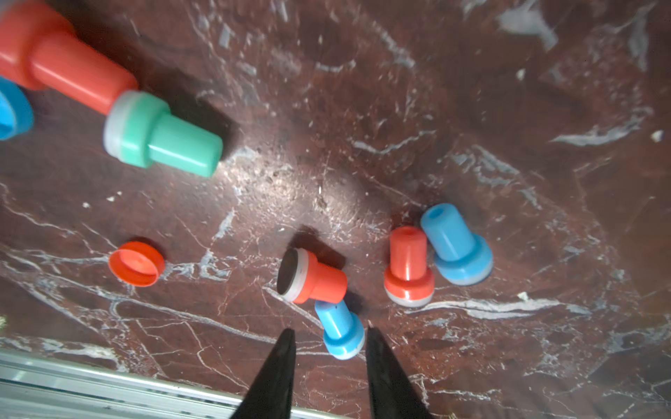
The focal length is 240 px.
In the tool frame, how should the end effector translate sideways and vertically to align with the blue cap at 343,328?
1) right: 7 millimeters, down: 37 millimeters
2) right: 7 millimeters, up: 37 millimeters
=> 1)
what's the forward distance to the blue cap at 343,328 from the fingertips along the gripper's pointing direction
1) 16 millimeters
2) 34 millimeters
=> 2)
